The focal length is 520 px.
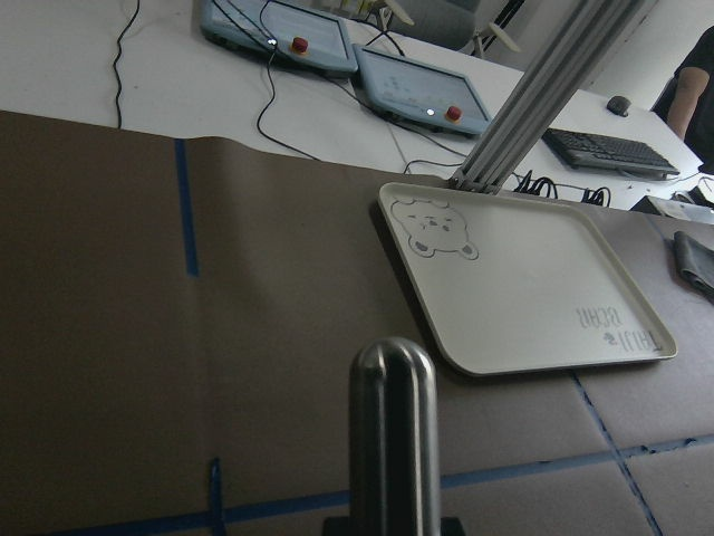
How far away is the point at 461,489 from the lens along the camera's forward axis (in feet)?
1.405

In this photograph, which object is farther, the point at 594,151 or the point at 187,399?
the point at 594,151

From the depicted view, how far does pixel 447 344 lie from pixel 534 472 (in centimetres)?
14.0

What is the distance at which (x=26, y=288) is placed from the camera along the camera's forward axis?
1.267 ft

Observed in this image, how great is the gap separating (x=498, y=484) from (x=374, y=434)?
386 mm

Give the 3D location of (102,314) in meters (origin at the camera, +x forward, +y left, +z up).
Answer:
(0.397, 0.196, -0.033)

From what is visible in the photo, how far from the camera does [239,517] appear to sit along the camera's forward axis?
34.6cm

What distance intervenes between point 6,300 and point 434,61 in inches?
44.08

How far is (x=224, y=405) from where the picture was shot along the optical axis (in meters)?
0.390

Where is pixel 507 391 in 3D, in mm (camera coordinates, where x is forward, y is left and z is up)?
(519, -149, -120)

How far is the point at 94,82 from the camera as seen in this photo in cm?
73.5

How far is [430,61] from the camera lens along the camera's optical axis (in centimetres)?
124.0

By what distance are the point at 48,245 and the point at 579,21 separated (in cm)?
56.5

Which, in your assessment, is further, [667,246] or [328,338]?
[667,246]

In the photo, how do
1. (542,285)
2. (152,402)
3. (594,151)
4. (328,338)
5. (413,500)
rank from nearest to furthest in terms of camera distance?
(413,500)
(152,402)
(328,338)
(542,285)
(594,151)

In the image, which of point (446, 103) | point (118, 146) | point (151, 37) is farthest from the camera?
point (446, 103)

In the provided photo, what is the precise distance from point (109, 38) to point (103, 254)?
553 mm

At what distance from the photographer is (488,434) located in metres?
0.475

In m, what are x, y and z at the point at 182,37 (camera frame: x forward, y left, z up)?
(0.901, 0.305, 0.406)

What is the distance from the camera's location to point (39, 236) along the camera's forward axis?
0.418m

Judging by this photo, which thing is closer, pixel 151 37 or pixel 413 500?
pixel 413 500

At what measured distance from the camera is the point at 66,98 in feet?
2.264

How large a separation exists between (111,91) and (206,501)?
619mm
